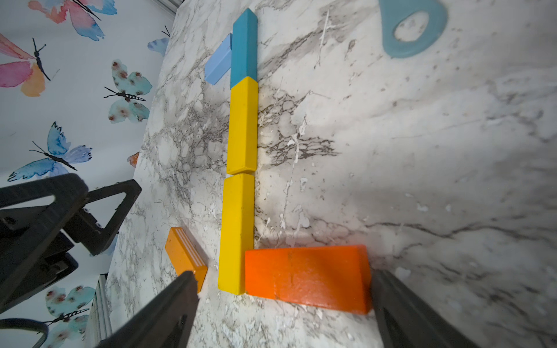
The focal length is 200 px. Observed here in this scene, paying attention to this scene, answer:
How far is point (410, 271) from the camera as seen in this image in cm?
9.4

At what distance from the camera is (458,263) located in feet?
0.275

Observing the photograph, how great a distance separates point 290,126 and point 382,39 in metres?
0.081

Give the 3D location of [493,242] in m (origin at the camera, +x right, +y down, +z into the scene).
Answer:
(0.086, 0.026, 0.078)

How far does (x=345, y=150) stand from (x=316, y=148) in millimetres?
22

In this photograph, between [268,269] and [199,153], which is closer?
[268,269]

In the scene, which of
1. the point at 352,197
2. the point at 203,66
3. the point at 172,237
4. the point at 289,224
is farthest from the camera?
the point at 203,66

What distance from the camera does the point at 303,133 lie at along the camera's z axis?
15.4 centimetres

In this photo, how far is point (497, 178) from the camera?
3.18 inches

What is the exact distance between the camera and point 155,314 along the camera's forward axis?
0.070 meters

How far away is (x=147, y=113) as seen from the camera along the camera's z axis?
56.1cm

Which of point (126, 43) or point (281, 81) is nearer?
point (281, 81)

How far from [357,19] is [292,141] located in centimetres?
9.2

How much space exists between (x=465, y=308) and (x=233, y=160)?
0.172 m

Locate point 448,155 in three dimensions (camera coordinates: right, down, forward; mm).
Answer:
(80, -8, 93)

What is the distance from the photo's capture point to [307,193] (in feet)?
0.463

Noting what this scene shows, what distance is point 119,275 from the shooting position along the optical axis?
420 millimetres

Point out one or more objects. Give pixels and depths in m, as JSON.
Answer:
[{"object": "orange block", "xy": [303, 277], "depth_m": 0.114}]
